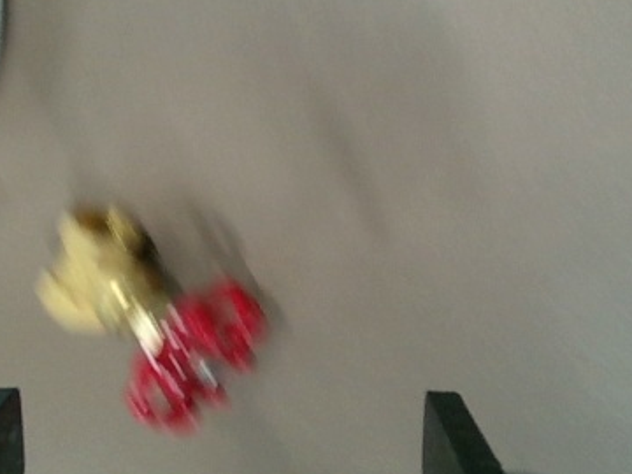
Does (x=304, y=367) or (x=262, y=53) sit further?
(x=304, y=367)

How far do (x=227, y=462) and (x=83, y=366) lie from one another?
6.5 cm

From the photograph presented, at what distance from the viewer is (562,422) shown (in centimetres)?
22.1

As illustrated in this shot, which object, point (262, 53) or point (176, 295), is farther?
point (176, 295)

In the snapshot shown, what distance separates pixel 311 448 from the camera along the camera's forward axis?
245 millimetres

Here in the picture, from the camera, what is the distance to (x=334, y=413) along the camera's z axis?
0.783 ft

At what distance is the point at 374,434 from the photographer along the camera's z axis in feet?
0.779

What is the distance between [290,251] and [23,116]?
0.109 m

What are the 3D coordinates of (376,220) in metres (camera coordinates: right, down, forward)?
(0.019, -0.006, 0.216)

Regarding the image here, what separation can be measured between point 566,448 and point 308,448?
0.084 m

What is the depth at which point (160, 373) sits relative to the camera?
0.644 feet

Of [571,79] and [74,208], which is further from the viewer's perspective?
[74,208]

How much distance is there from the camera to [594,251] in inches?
8.04

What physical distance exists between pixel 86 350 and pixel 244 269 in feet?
0.245

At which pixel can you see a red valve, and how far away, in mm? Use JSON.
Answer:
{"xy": [179, 348], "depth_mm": 197}

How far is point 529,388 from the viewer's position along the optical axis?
8.68 inches

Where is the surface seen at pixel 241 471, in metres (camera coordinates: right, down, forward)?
(-0.028, 0.084, 0.254)

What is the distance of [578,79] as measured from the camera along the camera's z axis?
192 millimetres
